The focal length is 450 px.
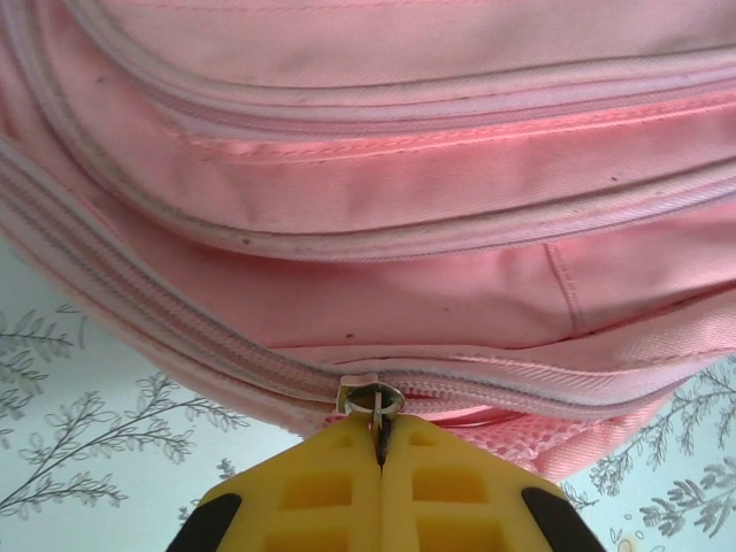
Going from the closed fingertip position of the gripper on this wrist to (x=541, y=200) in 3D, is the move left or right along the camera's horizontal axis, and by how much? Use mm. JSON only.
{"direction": "right", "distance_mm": 46}

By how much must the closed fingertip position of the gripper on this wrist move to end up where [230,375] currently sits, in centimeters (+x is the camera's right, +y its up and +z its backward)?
(-3.5, 1.1, -1.0)

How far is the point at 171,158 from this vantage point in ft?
0.39

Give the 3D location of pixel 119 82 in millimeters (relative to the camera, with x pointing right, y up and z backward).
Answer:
(-68, 52, -118)

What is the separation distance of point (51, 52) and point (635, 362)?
169 mm

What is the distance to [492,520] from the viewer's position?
0.06m

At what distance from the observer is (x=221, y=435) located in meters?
0.16

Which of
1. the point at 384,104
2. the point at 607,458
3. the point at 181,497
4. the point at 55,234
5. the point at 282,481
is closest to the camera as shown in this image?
the point at 282,481

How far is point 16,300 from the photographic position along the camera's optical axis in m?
0.14

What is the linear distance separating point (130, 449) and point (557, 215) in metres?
0.16

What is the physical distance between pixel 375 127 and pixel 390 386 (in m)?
0.07

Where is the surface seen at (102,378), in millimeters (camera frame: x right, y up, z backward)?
(-91, -35, -151)

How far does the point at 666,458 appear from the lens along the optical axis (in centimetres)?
24.2

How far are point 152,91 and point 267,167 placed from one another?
0.04m

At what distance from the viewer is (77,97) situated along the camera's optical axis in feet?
0.37

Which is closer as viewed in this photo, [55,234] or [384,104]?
[55,234]

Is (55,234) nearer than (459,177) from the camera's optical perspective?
Yes

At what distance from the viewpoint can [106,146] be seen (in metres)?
0.11

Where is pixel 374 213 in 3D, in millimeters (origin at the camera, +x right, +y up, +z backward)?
(1, 17, -120)

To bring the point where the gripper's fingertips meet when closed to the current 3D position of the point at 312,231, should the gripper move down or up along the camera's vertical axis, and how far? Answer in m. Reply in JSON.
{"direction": "up", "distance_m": 0.046}

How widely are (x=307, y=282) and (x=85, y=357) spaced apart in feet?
0.29

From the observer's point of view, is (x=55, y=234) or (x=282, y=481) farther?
(x=55, y=234)

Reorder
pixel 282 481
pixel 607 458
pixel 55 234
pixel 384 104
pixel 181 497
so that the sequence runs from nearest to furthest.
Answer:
pixel 282 481
pixel 55 234
pixel 384 104
pixel 181 497
pixel 607 458

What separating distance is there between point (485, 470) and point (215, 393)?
0.07 m

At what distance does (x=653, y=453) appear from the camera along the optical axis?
0.782 ft

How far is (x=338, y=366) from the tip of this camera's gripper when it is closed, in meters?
0.02

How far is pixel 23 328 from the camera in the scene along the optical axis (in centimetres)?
14.5
